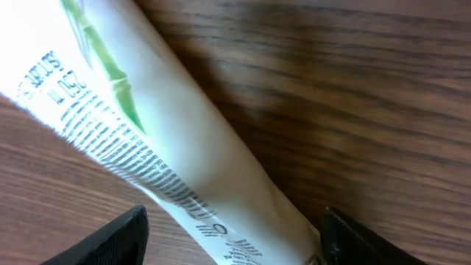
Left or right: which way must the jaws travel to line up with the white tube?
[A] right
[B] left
[B] left
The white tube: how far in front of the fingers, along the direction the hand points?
0.7 cm
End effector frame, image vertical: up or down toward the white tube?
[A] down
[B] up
[B] up
